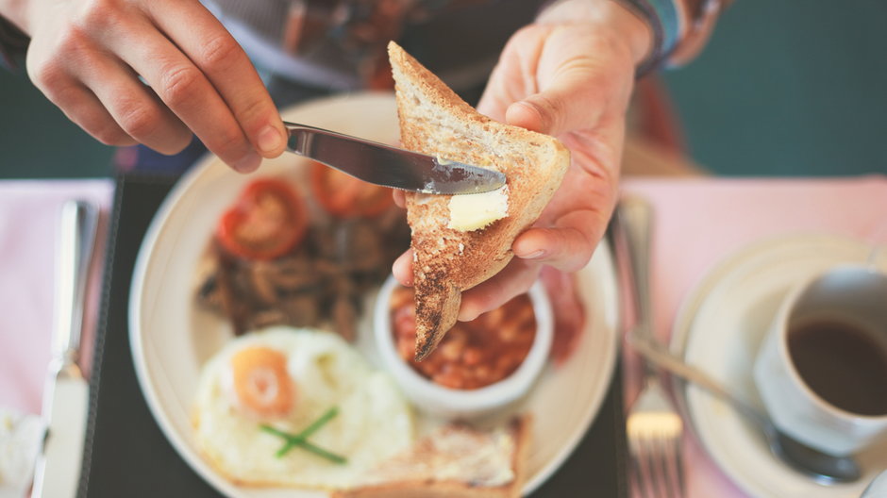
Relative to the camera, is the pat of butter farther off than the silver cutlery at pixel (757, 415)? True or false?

false

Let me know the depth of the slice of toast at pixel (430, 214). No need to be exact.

about 15 inches

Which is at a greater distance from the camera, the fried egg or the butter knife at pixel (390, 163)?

the fried egg

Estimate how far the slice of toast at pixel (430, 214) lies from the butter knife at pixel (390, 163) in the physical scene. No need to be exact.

about 1 inch

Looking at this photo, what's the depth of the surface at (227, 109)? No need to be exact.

about 14 inches

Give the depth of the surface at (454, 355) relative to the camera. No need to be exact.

about 18 inches

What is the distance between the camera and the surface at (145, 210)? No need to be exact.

about 20 inches

